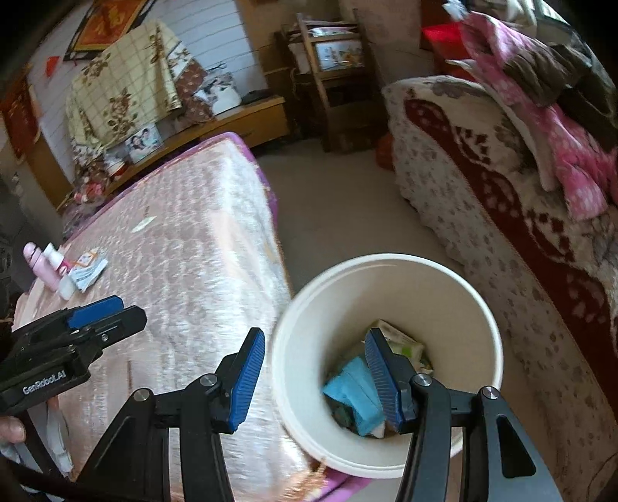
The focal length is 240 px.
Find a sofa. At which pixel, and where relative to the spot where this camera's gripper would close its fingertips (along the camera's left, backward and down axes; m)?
[502, 201], offset (-0.358, -0.195, -0.172)

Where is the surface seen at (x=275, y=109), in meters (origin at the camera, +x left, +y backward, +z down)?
(0.211, -1.149, -0.963)

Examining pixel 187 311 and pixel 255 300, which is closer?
pixel 187 311

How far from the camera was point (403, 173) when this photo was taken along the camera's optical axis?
0.769 meters

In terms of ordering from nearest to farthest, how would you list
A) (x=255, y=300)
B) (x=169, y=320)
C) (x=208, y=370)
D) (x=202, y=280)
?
1. (x=208, y=370)
2. (x=169, y=320)
3. (x=202, y=280)
4. (x=255, y=300)

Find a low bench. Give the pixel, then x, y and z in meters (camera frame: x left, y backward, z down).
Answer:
(216, 124), at (0.551, -1.114, -0.875)

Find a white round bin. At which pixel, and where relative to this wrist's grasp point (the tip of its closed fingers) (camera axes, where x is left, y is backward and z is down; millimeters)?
[456,294], offset (-182, -131, -11)

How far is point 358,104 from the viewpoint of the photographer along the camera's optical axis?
105.3 centimetres

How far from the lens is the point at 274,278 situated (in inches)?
15.31

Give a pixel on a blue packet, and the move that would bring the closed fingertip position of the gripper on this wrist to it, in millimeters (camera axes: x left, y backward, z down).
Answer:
(357, 394), offset (-74, -214, 157)

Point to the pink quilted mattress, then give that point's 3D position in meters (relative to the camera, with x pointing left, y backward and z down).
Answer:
(185, 247), at (0.162, -0.278, -0.034)

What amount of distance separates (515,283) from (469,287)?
10.66 inches

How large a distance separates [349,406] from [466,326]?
0.228 meters

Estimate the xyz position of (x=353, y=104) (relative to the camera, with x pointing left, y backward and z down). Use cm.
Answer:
(-23.0, -104.9, -92.9)

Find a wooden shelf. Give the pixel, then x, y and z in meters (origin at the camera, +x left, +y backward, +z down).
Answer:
[331, 75], at (-0.112, -0.952, -1.067)

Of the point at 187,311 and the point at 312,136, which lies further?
the point at 312,136

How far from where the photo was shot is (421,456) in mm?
42

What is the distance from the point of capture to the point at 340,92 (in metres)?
1.073

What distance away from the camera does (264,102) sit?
1129mm

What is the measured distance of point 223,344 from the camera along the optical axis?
18.2 cm

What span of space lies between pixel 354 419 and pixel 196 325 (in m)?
0.296

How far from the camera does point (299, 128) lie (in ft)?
4.755

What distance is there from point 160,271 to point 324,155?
128.0cm
